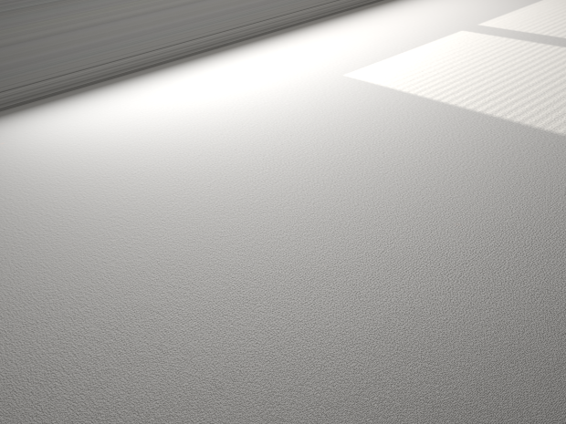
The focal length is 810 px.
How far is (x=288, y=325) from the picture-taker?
1988 millimetres

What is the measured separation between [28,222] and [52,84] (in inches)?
64.3

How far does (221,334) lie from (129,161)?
4.28 ft

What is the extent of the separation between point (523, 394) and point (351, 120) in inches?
73.1

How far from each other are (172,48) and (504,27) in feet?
6.65

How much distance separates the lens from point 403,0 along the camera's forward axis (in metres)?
6.08

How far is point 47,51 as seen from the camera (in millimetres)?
3971

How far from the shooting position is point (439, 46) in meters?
4.58

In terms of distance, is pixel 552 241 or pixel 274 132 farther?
pixel 274 132

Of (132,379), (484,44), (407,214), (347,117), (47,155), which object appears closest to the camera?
(132,379)

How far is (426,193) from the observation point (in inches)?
105

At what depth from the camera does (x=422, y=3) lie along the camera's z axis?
19.4 feet

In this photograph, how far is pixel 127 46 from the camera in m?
4.36

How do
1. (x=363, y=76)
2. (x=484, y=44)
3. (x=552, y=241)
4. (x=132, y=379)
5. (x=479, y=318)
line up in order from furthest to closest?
(x=484, y=44), (x=363, y=76), (x=552, y=241), (x=479, y=318), (x=132, y=379)

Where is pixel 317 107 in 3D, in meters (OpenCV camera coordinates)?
(0.15, -0.47, 3.62)

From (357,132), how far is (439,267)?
1.15 m

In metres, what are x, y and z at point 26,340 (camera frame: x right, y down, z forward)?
(-0.62, 0.31, 1.96)

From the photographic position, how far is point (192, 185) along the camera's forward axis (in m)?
2.83

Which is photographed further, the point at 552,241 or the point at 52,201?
the point at 52,201

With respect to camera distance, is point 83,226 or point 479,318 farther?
point 83,226

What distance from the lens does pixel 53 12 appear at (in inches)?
155

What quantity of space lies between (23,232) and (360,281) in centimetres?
109

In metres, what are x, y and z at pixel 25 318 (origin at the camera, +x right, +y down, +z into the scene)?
(-0.66, 0.27, 2.06)
